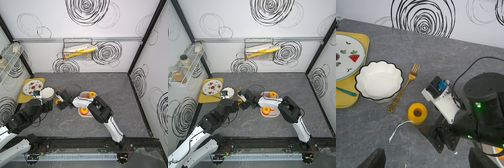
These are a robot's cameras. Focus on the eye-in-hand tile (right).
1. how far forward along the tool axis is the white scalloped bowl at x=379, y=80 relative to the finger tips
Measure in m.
0.286
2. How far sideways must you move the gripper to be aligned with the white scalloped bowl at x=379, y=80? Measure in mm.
left 162
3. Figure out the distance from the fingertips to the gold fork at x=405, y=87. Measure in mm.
309
